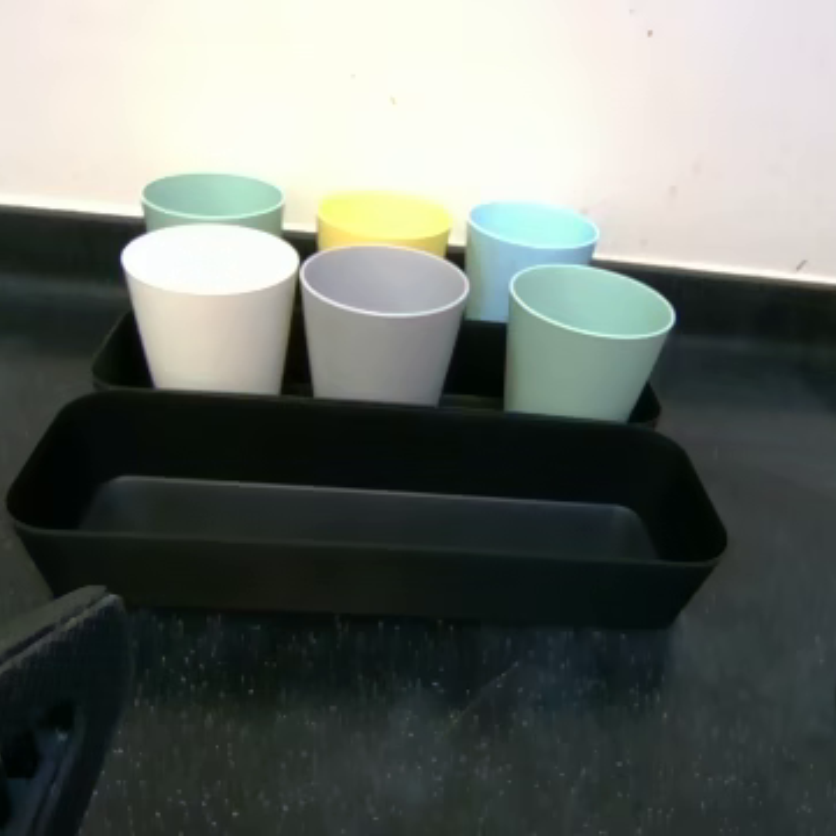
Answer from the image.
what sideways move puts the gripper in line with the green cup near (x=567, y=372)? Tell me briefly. Maybe 3.8cm right.
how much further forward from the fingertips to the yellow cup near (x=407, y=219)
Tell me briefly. 35.9cm ahead.
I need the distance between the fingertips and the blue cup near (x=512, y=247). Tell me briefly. 32.6cm, roughly.
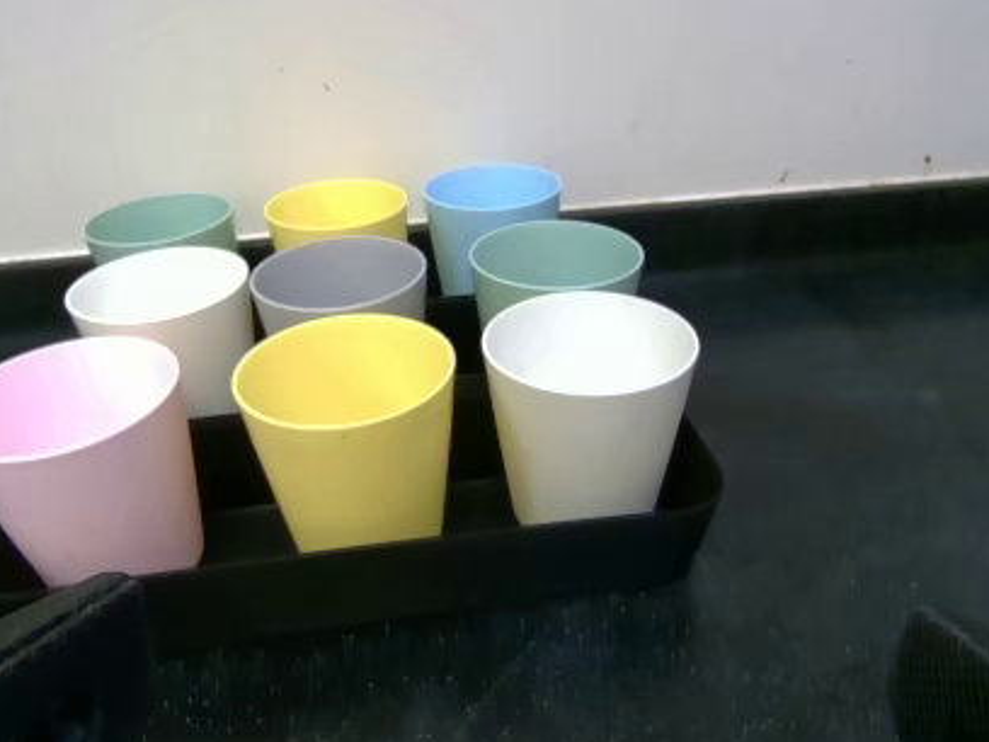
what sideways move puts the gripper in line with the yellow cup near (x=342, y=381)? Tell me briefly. Maybe 6.6cm left.
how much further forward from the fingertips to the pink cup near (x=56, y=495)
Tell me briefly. 11.9cm ahead.
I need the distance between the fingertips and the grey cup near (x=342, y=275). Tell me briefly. 29.4cm, roughly.
